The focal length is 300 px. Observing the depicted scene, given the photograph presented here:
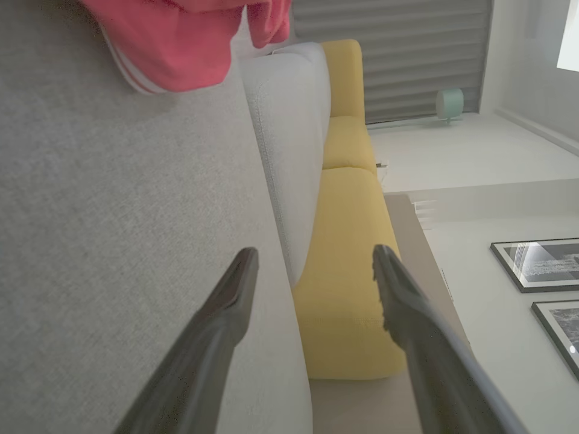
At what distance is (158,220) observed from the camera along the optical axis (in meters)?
0.198

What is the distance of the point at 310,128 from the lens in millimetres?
1054

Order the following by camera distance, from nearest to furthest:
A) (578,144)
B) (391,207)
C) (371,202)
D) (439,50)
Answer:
(371,202), (391,207), (578,144), (439,50)

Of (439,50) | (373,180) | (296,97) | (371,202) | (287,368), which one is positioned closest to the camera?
(287,368)

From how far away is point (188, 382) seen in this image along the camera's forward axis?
0.200 feet

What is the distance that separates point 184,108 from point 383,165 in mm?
2407

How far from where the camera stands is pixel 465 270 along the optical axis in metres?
1.621

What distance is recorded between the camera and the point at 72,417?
13.7 cm

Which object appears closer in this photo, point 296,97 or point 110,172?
point 110,172

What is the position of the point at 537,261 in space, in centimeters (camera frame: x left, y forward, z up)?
(-143.5, 155.3, -25.4)

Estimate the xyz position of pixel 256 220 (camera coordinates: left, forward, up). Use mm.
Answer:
(40, 374, -4)

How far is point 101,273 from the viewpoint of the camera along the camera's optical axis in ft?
0.512

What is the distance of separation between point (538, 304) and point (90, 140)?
1807mm

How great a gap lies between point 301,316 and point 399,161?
2.025m

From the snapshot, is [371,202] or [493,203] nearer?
[371,202]

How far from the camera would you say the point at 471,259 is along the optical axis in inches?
67.03

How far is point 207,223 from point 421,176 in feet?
7.260

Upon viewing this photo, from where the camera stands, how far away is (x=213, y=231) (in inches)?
10.32

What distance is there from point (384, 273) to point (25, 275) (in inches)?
5.61

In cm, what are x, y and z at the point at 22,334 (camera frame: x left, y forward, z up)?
(10.9, 12.1, -4.8)

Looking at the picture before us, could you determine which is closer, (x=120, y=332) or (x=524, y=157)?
(x=120, y=332)

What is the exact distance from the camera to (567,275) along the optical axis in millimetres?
1423

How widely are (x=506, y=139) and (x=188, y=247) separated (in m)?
3.250
